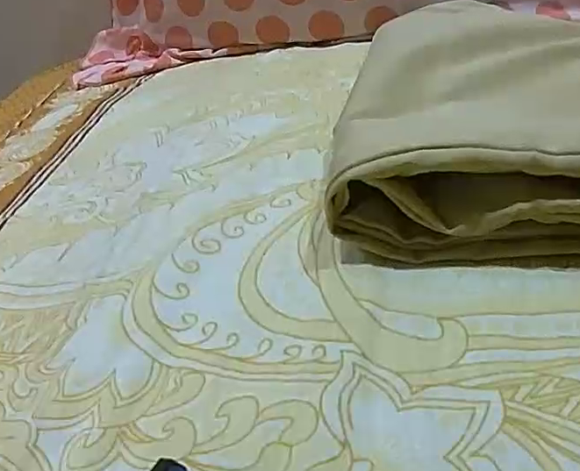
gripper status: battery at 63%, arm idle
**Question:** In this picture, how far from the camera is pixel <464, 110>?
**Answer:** 19.8 cm

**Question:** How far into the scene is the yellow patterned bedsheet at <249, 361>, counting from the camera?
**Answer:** 14.3 cm

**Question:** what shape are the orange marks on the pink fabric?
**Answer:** round dots

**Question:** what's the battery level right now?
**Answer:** 63%

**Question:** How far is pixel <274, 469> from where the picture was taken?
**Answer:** 11.4 cm

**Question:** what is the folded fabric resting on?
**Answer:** a patterned bedsheet

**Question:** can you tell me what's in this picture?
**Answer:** a folded khaki-green cloth item lies on a bed with a yellow and white patterned sheet, with pink polka-dot fabric at the back.

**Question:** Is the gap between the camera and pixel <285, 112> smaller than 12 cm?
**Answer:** No

